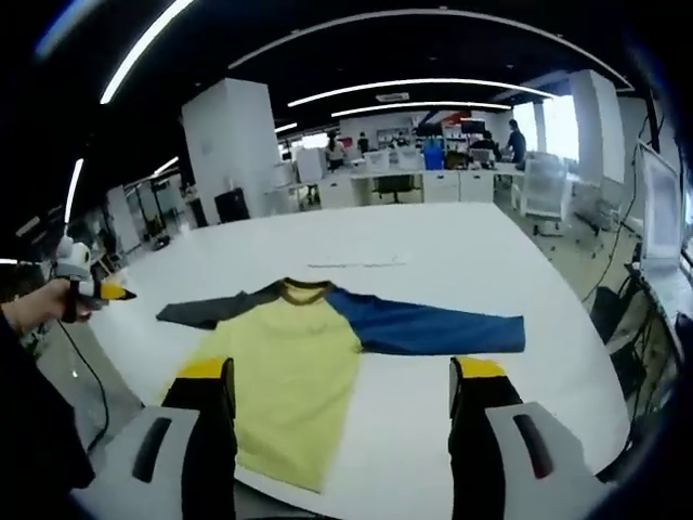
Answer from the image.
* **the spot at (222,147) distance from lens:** 259 centimetres.
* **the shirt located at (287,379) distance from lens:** 33 centimetres.
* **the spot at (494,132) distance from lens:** 489 centimetres.
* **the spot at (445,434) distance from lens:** 21 centimetres.
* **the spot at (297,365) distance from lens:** 36 centimetres.
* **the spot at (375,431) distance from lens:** 24 centimetres.
